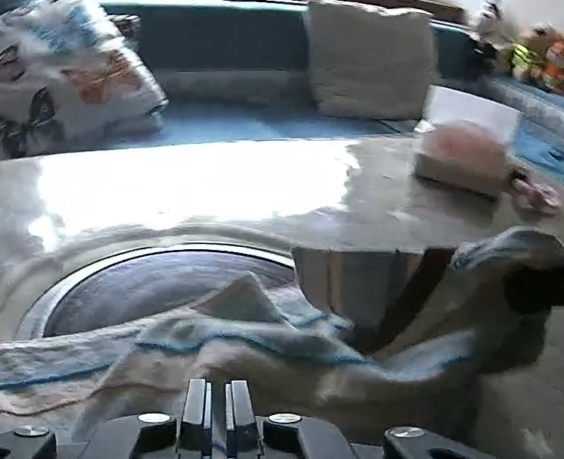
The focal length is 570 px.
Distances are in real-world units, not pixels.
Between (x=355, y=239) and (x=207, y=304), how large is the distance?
18.1 cm

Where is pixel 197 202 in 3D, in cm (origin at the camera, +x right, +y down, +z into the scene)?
(-8.1, -2.6, 54.1)

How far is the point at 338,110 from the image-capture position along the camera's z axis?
2093 millimetres

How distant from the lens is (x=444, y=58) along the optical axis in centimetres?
233.9

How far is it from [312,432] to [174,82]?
6.467 ft

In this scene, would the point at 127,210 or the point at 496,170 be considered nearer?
the point at 127,210

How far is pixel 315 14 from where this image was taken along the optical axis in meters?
2.030

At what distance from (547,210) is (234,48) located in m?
1.570

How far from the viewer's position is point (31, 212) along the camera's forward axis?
19.08 inches

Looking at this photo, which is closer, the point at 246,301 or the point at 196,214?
the point at 246,301

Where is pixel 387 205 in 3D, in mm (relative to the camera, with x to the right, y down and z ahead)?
(112, -25, 593)

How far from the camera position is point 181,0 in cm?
190.7

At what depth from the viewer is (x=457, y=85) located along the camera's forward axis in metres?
2.401

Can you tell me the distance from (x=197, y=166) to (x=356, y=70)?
162.9cm

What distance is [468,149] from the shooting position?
65.1 cm

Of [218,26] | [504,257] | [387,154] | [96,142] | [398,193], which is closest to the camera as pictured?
[504,257]

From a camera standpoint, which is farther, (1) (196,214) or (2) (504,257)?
(1) (196,214)

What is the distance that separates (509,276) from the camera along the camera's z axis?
0.941ft

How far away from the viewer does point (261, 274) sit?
0.445 meters

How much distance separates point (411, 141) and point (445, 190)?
17.1 centimetres

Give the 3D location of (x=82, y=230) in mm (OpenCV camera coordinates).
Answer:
(-172, 0, 468)

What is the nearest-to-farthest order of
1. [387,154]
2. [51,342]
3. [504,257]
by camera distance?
[504,257], [51,342], [387,154]

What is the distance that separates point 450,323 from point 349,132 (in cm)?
168.3
